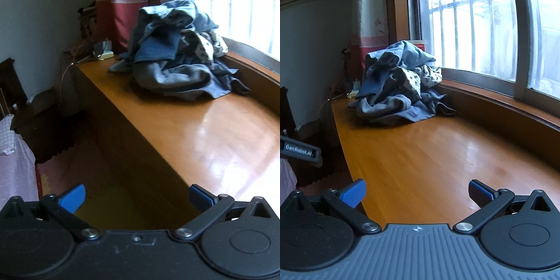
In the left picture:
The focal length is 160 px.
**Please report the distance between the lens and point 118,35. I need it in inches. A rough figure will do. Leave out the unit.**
29

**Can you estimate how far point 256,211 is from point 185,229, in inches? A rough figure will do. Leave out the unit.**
2

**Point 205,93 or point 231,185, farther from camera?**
point 205,93

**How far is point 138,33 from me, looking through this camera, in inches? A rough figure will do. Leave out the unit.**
18

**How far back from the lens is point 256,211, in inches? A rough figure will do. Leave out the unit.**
3

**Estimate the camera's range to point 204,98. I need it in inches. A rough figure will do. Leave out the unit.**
15

